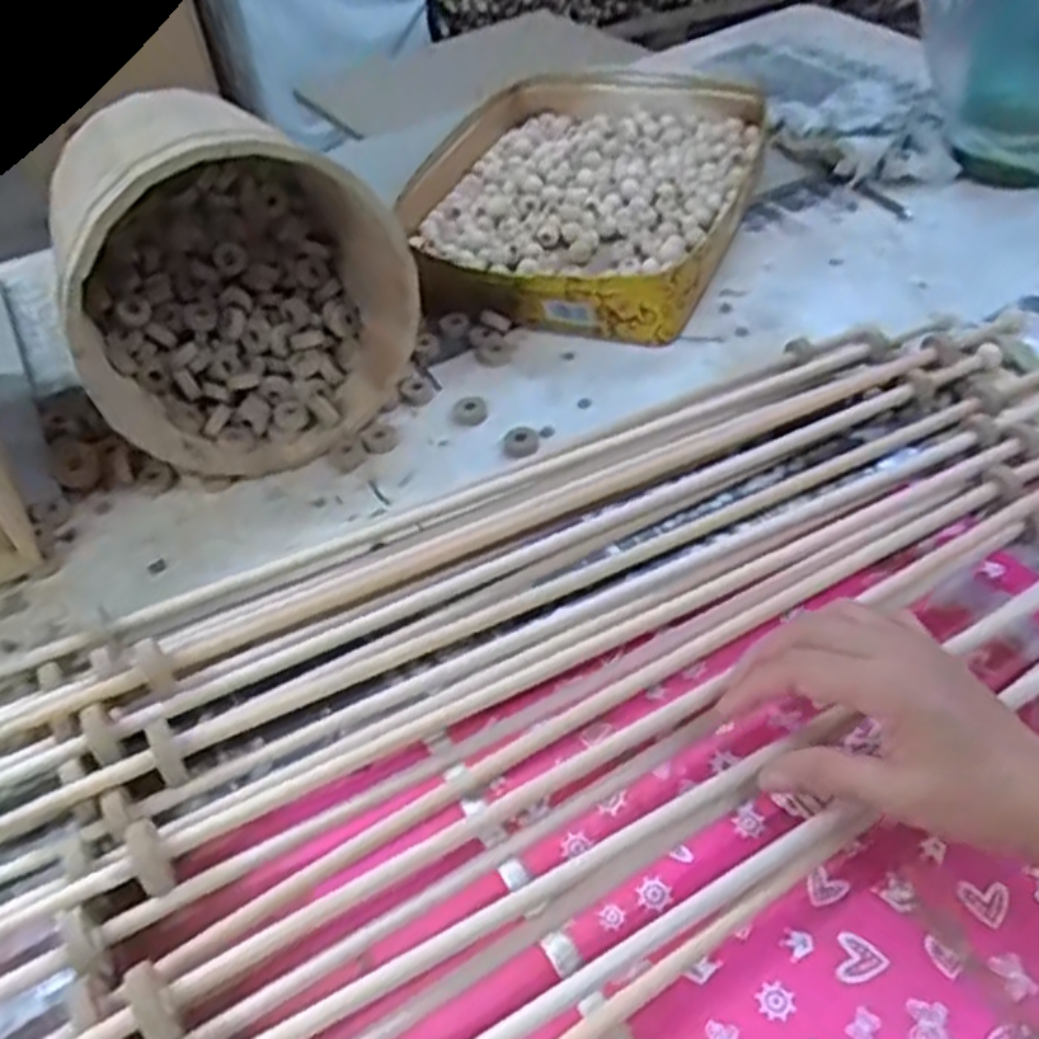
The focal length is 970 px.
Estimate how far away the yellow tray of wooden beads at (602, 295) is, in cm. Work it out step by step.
Edges: (393, 207), (746, 207)
Real size: about 33.3 cm
Apparent size = 746 - 393 = 353 px
Depth = focal length * real size / apparent size = 970 * 33.3 / 353 = 91.5 cm
